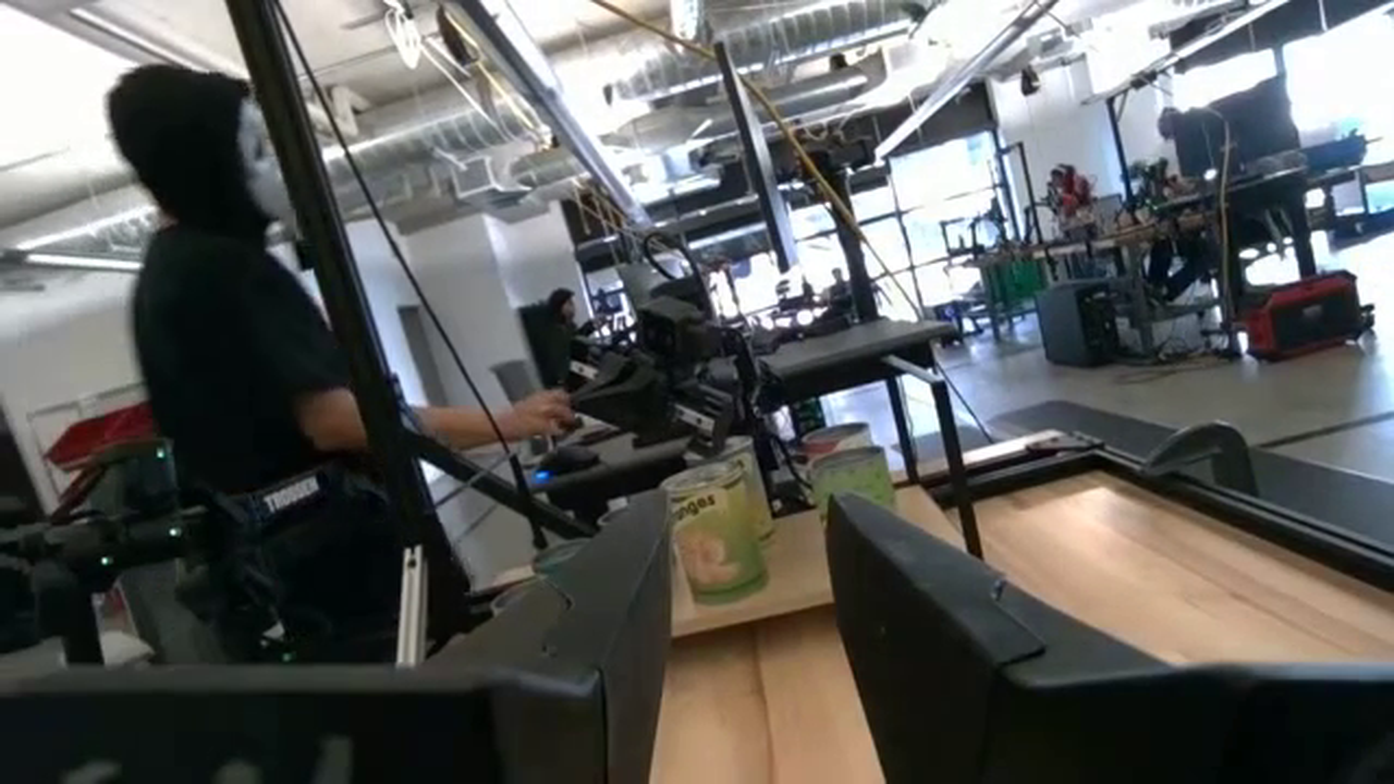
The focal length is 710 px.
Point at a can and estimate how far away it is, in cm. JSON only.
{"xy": [850, 471], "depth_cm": 54.8}
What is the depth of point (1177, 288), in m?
4.424
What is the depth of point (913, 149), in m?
5.360
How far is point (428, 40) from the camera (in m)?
3.638
